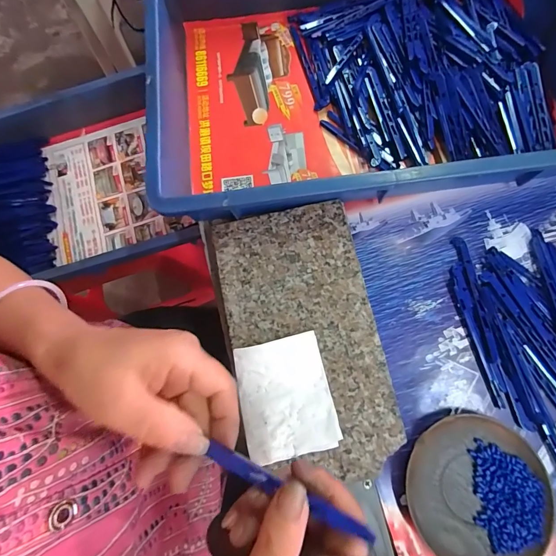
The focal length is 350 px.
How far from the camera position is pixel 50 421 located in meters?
0.240

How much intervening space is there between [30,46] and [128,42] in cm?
72.3

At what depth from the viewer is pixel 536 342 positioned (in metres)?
0.314

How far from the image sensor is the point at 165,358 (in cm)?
22.6

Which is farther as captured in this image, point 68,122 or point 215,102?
point 68,122

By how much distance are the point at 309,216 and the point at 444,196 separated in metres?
0.149

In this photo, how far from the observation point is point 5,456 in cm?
20.9

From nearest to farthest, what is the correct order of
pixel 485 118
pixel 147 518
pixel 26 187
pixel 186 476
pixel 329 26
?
pixel 186 476 < pixel 147 518 < pixel 485 118 < pixel 329 26 < pixel 26 187

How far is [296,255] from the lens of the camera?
1.098 ft

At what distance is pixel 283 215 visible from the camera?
0.343 m

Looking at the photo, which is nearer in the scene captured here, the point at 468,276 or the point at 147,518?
the point at 147,518

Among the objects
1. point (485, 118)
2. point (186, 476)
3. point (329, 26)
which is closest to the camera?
point (186, 476)

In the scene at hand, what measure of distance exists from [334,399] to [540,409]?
18.1 cm

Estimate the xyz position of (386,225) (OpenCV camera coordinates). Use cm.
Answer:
(11.7, -5.8, 35.6)

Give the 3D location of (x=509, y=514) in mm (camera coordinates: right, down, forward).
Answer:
(191, 191, 295)

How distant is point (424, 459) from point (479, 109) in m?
0.343

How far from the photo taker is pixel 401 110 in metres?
0.352

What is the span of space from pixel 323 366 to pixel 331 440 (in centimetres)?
5.8

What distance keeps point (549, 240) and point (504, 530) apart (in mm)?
264

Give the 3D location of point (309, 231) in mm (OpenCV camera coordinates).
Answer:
(32, -48, 338)

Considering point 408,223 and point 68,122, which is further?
point 68,122

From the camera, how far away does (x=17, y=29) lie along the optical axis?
1.297 metres

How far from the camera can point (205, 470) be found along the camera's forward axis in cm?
38.7
